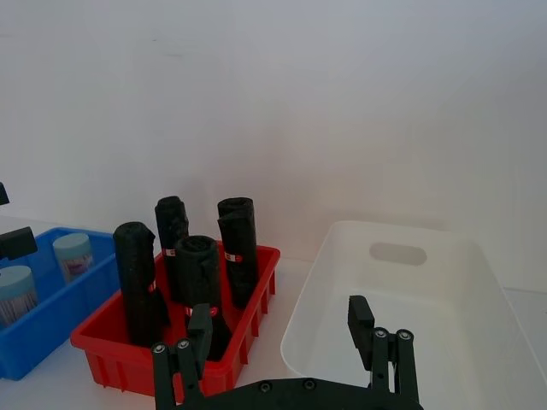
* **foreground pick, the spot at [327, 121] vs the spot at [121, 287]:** the spot at [121, 287]
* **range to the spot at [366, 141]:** 51.7 cm
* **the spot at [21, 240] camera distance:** 23.0 cm
